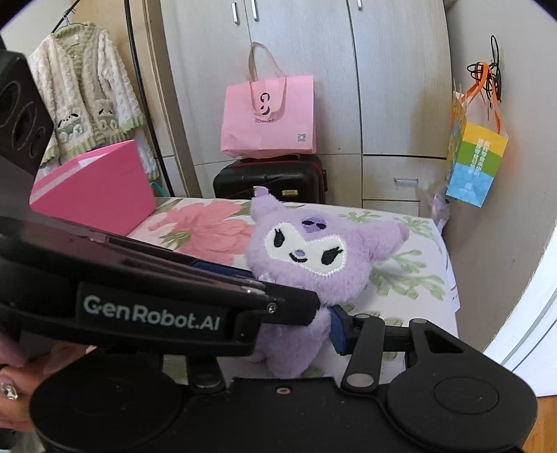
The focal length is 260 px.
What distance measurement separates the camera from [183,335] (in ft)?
0.234

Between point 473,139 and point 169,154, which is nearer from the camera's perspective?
point 473,139

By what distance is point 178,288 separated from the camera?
0.067 m

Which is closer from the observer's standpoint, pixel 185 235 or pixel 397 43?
pixel 185 235

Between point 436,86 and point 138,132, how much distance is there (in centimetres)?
129.9

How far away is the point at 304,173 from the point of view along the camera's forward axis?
2.491 feet

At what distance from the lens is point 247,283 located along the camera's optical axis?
0.316 ft

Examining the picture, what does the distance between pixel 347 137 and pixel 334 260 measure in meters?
0.849

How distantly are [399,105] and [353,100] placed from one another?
16.3cm

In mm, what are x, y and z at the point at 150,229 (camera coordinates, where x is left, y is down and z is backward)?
(169, -21, -301)

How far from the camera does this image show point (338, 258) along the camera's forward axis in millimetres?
130

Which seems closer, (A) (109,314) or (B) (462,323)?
(A) (109,314)

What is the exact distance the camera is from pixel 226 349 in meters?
0.082

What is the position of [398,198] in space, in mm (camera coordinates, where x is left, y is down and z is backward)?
(-460, -189, -952)

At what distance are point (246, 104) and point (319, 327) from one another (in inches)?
32.79

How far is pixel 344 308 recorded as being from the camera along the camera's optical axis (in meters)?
0.169

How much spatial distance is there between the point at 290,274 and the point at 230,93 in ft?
2.846

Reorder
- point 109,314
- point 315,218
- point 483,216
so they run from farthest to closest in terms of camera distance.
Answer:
point 483,216
point 315,218
point 109,314

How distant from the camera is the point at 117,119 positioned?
35.28 inches

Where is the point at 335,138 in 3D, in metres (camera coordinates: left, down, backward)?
(-0.192, -0.387, -0.867)

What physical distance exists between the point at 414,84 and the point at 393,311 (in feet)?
2.858

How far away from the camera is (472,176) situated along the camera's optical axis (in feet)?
1.462

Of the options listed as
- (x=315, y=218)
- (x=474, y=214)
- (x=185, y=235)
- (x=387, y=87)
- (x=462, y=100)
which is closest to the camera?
(x=315, y=218)
